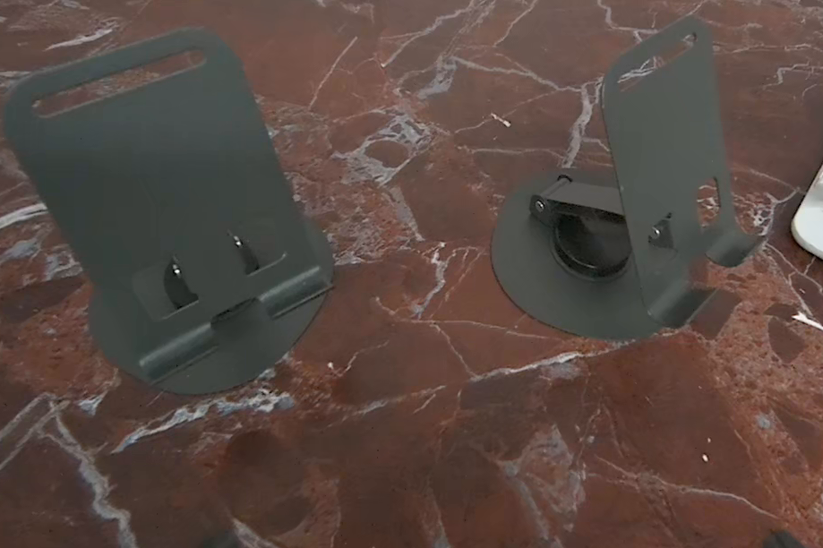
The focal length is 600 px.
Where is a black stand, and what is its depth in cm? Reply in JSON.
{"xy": [155, 170], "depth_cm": 16.8}
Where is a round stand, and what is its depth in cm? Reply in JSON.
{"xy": [244, 327], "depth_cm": 19.1}
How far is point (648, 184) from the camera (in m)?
0.189
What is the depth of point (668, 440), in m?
0.208
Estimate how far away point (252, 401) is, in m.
0.206
